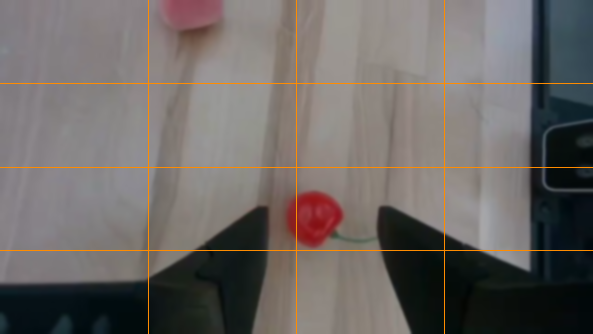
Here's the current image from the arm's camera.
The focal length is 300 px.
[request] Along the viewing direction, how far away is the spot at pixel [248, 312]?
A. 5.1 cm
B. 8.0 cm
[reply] B
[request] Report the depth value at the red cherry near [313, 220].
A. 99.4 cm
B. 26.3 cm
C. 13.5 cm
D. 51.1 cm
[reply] C
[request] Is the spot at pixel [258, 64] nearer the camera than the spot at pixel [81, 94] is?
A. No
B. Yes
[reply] A
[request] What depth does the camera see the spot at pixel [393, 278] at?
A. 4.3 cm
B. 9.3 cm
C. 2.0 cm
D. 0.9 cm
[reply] B
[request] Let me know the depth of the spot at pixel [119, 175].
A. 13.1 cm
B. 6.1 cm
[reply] A
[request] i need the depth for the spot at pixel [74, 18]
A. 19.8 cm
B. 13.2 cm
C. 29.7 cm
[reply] B
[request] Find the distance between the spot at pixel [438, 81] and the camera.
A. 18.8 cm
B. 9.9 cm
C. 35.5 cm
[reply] A
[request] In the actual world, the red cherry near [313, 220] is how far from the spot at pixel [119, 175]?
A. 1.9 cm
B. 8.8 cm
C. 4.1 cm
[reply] B
